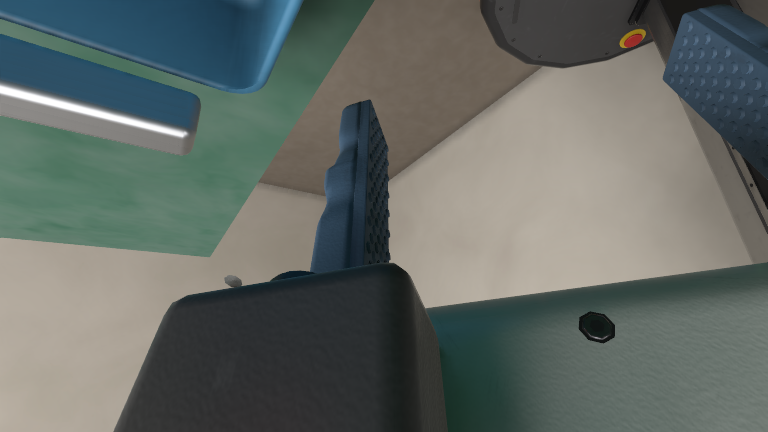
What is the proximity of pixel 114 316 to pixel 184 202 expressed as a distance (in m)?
1.415

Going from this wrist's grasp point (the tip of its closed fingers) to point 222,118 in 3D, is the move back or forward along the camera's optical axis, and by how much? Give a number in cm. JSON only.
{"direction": "forward", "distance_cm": 4.4}

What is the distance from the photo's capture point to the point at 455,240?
53.34 inches

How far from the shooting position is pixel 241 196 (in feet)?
0.857

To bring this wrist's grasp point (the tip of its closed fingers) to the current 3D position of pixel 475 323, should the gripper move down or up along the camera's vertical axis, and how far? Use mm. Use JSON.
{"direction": "down", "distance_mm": 51}

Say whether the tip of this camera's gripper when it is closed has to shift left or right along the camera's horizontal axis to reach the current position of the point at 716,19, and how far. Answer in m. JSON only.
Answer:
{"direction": "right", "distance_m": 0.093}

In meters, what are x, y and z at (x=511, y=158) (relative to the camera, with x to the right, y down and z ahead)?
(0.435, -0.196, 1.191)

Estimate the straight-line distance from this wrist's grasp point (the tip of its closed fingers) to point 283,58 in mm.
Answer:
51

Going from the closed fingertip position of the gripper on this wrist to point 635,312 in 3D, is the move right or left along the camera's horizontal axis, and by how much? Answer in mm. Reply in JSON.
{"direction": "right", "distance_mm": 35}

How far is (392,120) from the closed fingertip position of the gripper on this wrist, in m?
1.291

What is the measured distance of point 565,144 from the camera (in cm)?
103.1

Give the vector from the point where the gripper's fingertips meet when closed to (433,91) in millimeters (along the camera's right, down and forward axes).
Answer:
(176, -404, 1101)

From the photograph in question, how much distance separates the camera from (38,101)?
7.7 centimetres

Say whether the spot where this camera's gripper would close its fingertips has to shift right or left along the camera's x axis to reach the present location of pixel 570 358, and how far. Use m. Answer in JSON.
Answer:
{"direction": "right", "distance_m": 0.025}

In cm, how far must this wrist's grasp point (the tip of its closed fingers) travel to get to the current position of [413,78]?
112.6

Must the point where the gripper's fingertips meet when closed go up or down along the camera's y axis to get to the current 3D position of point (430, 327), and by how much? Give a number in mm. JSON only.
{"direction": "down", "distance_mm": 50}

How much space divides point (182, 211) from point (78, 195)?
0.065 m

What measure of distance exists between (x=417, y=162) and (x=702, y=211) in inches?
42.64

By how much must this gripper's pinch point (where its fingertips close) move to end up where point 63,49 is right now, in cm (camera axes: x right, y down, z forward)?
(-12.2, -2.9, 0.2)

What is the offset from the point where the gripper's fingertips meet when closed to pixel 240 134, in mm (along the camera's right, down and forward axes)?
(-77, -9, 57)
